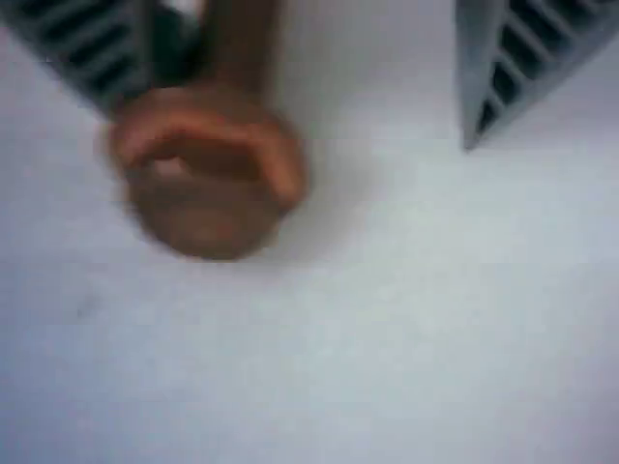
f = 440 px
Tell me the distance from the viewpoint to the spot at x=434, y=60. Give it in centimeters. Number only. Answer: 10.4
Where along the depth axis is the spot at x=489, y=187, counting from the camera? Give it in centimeters. Number only. Answer: 12.2
I want to know how far the spot at x=274, y=302 is from the camera. Give it in centimeters. Number only. Answer: 13.0
How far does the spot at x=489, y=187 sit from the spot at x=434, y=60? Give it in centimeters. Number only. Answer: 4.0
Taking depth into account, what's the distance between the spot at x=81, y=407 and the spot at x=436, y=323? Give it in centimeters. Number only. Answer: 11.5
From this vantage point, how far off is the spot at x=426, y=290? Give it in centimeters. Number only. Answer: 13.6
